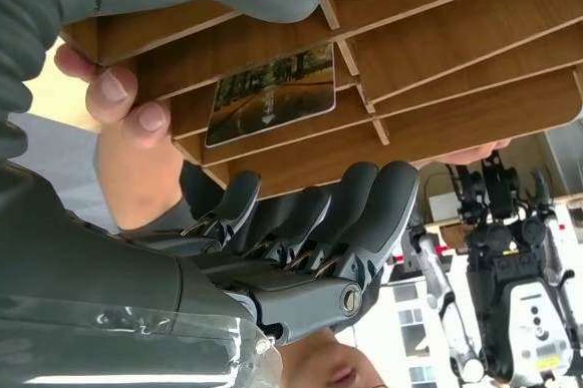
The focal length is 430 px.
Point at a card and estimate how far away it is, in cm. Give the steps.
Pixel: (270, 94)
Edges: (211, 113), (334, 74)
Apparent size = √((334 − 211)² + (113 − 74)²) = 129 px
Physical size ≈ 5.2 cm
Distance from the camera = focal length × physical size / apparent size = 430 × 5.2 / 129 = 17.3 cm
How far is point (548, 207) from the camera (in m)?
2.110
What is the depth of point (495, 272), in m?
1.849
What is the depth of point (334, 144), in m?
0.241
